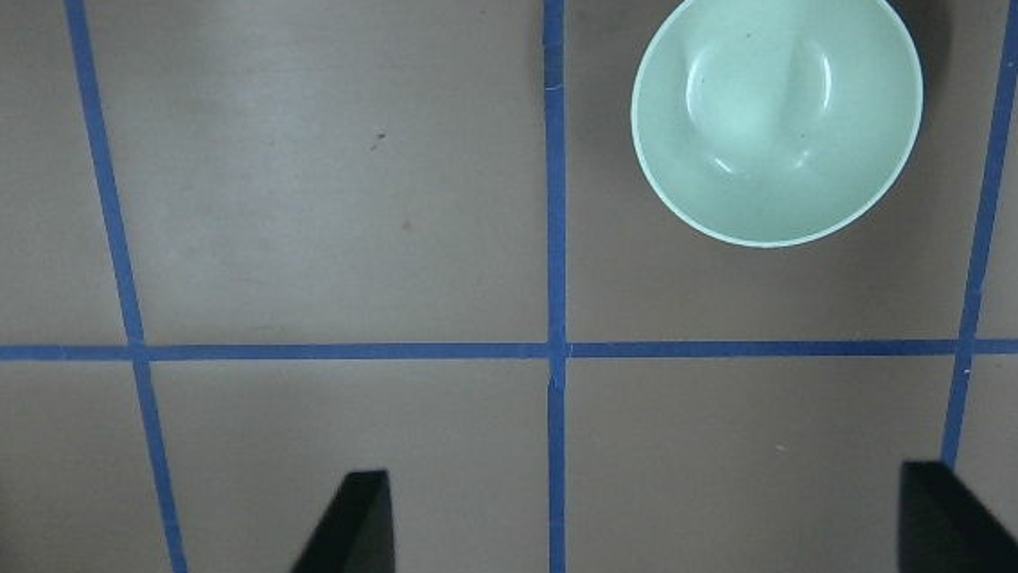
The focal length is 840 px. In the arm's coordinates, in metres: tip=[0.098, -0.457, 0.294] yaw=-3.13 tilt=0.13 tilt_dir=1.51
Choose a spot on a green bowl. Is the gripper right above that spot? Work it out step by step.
Green bowl: at (776, 106)
Spot straight below the gripper: (605, 156)
Offset right in the image: about 0.090 m
Offset up in the image: about 0.026 m
Image right, in the arm's axes = (cos(yaw), sin(yaw)) = (cos(-3.13), sin(-3.13)) = (-1.000, -0.012)
Image up, in the arm's axes = (-sin(yaw), cos(yaw)) = (0.012, -1.000)
Move = offset right * image right + offset up * image up = 0.090 * (-1.000, -0.012) + 0.026 * (0.012, -1.000) = (-0.090, -0.027) m
Target = tip + move = (0.098, -0.457) + (-0.090, -0.027) = (0.008, -0.484) m
Distance to move = sqrt((-0.090)^2 + (-0.027)^2) = 0.094 m
Lined up (within 0.02 m)? 0.094 >= 0.02, so no
